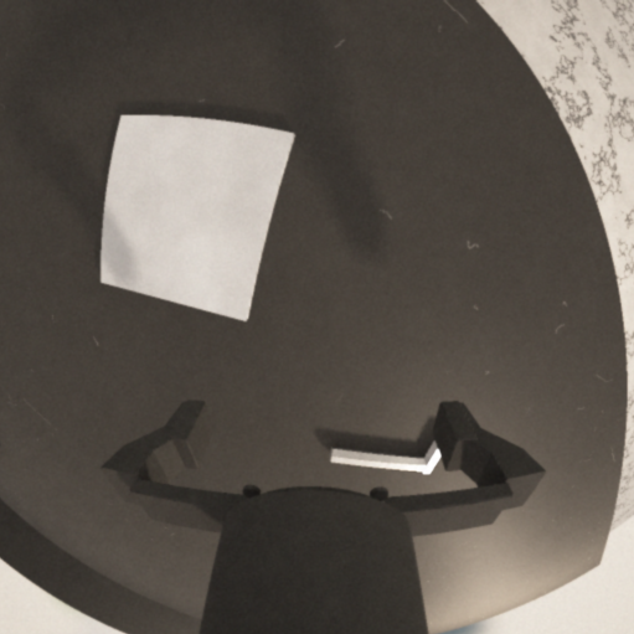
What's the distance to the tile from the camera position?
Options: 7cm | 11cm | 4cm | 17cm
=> 11cm
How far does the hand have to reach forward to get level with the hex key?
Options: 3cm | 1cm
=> 3cm
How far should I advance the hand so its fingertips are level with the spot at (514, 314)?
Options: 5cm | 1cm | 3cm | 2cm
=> 3cm
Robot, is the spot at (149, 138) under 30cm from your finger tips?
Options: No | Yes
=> Yes
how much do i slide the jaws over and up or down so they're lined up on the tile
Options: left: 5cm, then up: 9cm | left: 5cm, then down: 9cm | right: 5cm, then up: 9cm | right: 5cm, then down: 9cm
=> left: 5cm, then up: 9cm
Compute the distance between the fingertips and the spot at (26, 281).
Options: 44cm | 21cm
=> 21cm
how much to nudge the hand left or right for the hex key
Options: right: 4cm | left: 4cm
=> right: 4cm
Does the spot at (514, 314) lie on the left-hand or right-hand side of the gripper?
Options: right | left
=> right
